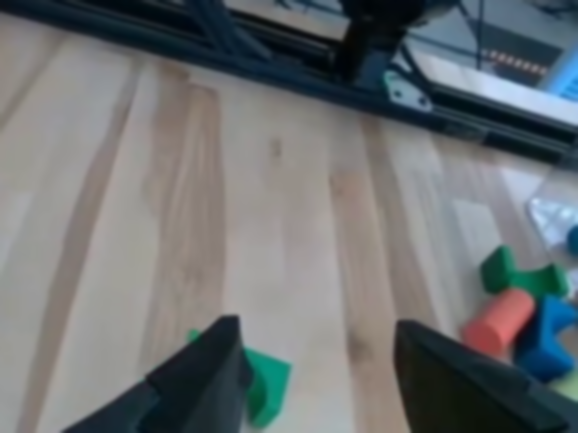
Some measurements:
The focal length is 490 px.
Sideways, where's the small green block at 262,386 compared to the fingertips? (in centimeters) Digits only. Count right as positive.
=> -1.9
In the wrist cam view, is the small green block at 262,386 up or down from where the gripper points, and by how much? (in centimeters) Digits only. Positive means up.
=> -10.6
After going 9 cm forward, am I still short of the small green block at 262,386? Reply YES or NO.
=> YES
